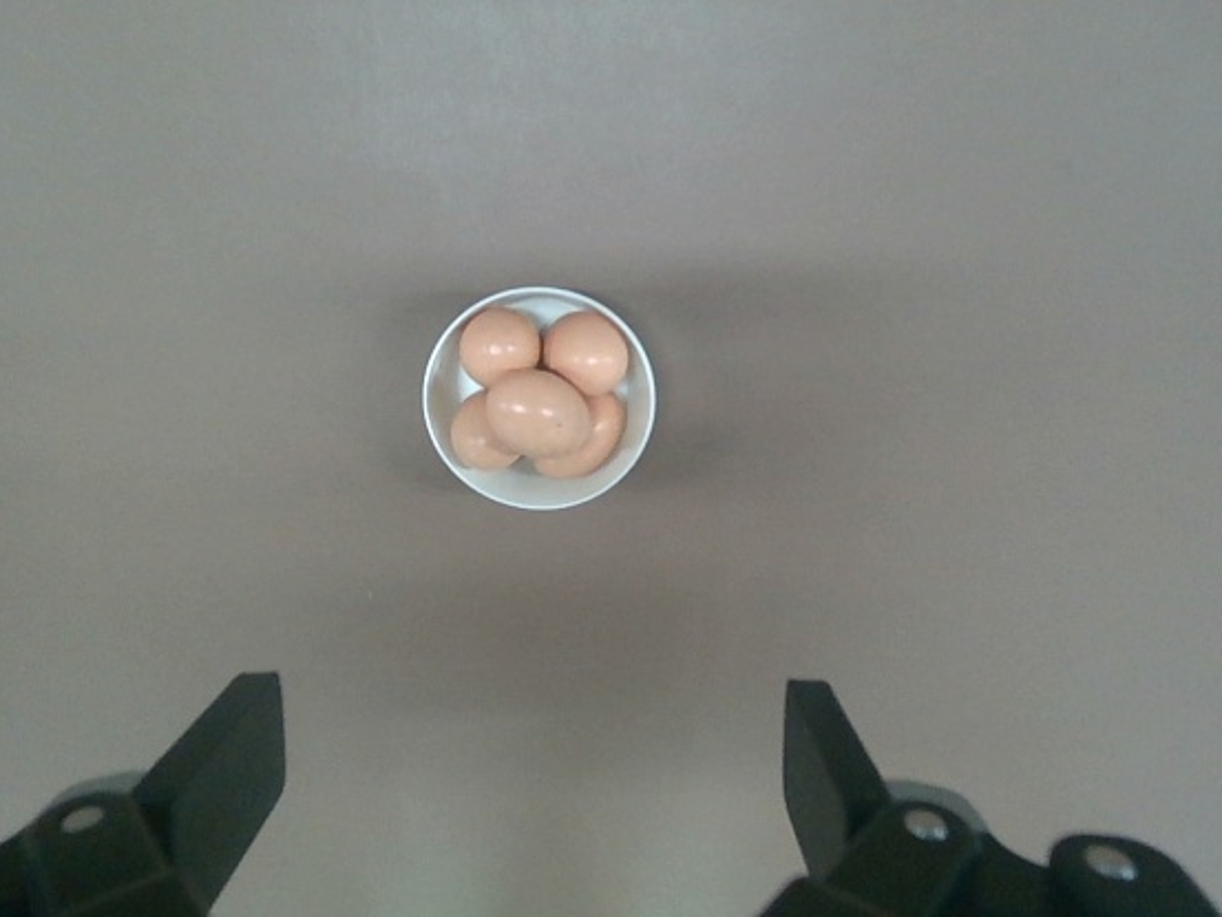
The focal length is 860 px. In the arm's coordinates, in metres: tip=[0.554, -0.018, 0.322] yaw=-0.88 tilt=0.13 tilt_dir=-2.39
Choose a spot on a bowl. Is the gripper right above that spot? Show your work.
Bowl: pixel (515, 487)
Spot straight below the gripper: (565, 382)
Error right in the image ≈ -0.029 m
Error up in the image ≈ -0.063 m
Image right, in the arm's axes = (cos(yaw), sin(yaw)) = (cos(-0.88), sin(-0.88)) = (0.637, -0.771)
Image up, in the arm's axes = (-sin(yaw), cos(yaw)) = (0.771, 0.637)
Move = error right × image right + error up × image up = -0.029 × (0.637, -0.771) + (-0.063) × (0.771, 0.637) = (-0.067, -0.018) m
Goal = tip + move = (0.554, -0.018) + (-0.067, -0.018) = (0.487, -0.036) m
Length of the move = √((-0.067)² + (-0.018)²) = 0.069 m
Lined up (within 0.02 m)? 0.069 ≥ 0.02, so no
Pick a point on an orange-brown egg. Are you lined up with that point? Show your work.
Orange-brown egg: pixel (608, 414)
Spot straight below the gripper: (565, 382)
Error right in the image ≈ 0.021 m
Error up in the image ≈ -0.023 m
Image right, in the arm's axes = (cos(yaw), sin(yaw)) = (cos(-0.88), sin(-0.88)) = (0.637, -0.771)
Image up, in the arm's axes = (-sin(yaw), cos(yaw)) = (0.771, 0.637)
Move = error right × image right + error up × image up = 0.021 × (0.637, -0.771) + (-0.023) × (0.771, 0.637) = (-0.004, -0.031) m
Goal = tip + move = (0.554, -0.018) + (-0.004, -0.031) = (0.550, -0.049) m
Length of the move = √((-0.004)² + (-0.031)²) = 0.031 m
Lined up (within 0.02 m)? 0.031 ≥ 0.02, so no
